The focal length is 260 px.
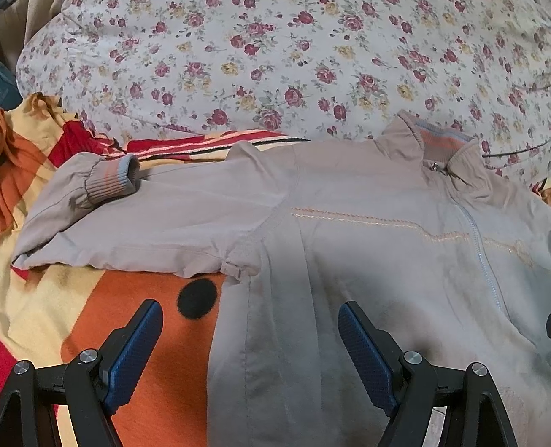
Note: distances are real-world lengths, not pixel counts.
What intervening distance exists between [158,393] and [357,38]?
0.469 m

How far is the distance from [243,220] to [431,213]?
0.594 ft

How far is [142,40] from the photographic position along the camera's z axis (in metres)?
0.347

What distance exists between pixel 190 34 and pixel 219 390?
47.7 cm

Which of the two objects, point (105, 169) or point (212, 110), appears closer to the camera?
point (105, 169)

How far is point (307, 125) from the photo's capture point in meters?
0.348

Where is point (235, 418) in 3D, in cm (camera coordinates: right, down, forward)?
(-1.7, 9.0, 9.5)

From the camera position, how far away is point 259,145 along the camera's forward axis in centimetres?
34.1

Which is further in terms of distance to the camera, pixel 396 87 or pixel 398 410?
pixel 396 87

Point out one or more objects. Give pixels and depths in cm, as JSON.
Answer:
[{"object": "floral duvet", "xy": [275, 61], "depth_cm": 32.8}, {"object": "ribbed cuff", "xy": [110, 178], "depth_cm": 22.0}]

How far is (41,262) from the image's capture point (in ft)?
0.537

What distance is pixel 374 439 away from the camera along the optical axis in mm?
88

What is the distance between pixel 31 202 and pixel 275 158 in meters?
0.361

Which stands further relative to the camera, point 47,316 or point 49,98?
point 49,98

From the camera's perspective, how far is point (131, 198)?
0.772 feet

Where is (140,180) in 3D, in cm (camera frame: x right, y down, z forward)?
(-14.6, -4.9, 25.4)

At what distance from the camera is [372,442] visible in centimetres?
8.7

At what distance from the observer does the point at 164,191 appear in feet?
0.797
